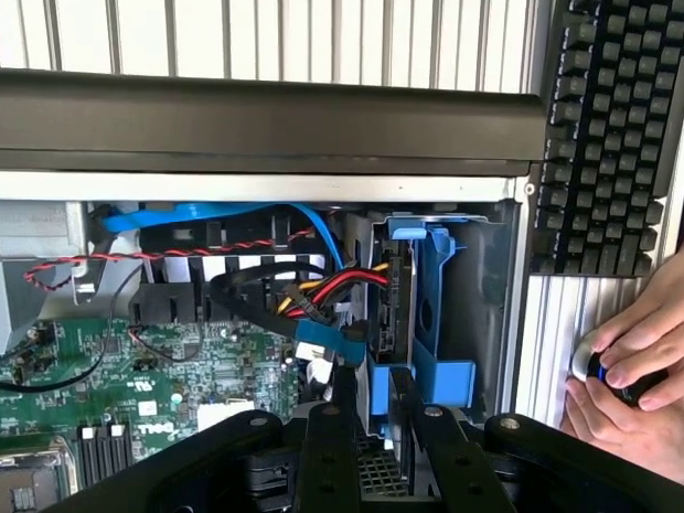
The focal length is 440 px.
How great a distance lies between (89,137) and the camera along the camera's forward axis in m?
0.162

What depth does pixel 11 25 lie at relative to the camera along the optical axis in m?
0.297

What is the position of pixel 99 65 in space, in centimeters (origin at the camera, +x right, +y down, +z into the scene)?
(-17.5, -13.8, 31.1)

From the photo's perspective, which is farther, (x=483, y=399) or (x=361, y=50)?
(x=361, y=50)

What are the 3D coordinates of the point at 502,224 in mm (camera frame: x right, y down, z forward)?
(80, -16, 215)

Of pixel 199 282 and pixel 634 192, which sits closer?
pixel 199 282

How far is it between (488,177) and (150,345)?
274 millimetres

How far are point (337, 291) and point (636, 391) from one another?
0.344 metres

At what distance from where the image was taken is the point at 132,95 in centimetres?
16.4

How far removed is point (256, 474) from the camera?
9.5 cm

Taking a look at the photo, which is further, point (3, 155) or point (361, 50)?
point (361, 50)

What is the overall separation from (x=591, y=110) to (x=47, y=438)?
0.498m

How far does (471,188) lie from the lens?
7.60 inches

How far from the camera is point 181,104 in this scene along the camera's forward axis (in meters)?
0.167

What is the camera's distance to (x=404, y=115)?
0.182 m

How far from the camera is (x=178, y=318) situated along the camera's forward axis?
25.6 cm

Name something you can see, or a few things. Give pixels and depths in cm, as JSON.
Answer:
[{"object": "disk", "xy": [396, 290], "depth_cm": 20.2}, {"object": "keyboard", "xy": [615, 126], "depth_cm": 34.7}]

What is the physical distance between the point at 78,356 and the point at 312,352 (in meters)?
0.183
